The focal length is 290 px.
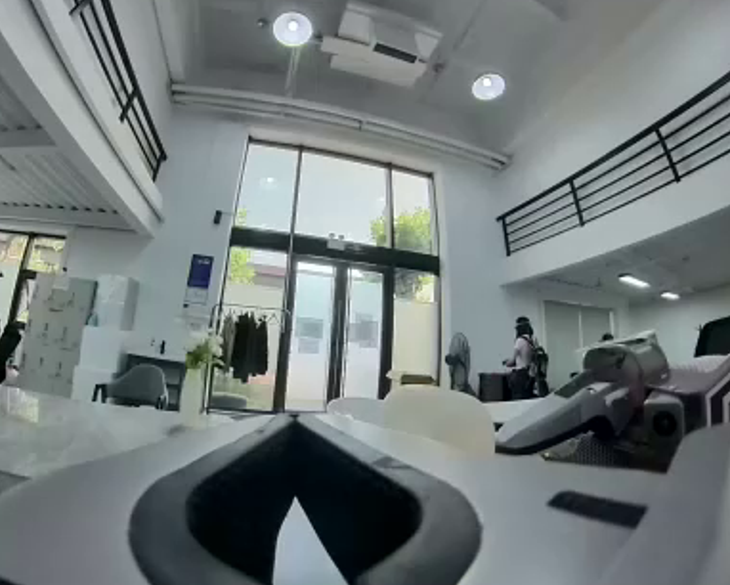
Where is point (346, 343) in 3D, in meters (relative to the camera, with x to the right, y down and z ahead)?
(-0.254, 0.749, 4.270)

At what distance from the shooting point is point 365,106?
458.1 cm

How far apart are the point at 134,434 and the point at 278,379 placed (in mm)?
3260

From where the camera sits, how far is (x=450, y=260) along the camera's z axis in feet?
15.992

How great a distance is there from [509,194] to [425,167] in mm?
1716

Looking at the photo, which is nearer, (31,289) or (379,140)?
(31,289)

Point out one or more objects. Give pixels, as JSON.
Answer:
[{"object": "plate", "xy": [434, 413]}, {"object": "table", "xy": [6, 429]}]

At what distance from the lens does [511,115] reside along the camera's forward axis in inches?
202.97

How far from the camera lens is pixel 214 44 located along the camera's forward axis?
11.042 feet

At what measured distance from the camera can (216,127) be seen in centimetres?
380.6

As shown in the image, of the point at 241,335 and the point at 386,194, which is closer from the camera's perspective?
the point at 241,335

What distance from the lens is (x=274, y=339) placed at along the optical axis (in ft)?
12.625

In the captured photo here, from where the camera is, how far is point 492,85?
388.4cm

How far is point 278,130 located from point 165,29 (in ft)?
7.511

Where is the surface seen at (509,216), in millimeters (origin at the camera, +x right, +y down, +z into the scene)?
(2760, -1375, 5353)

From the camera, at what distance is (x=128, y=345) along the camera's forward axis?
2739mm

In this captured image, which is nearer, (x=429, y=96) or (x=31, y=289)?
(x=31, y=289)

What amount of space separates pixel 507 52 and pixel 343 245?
4.235 meters
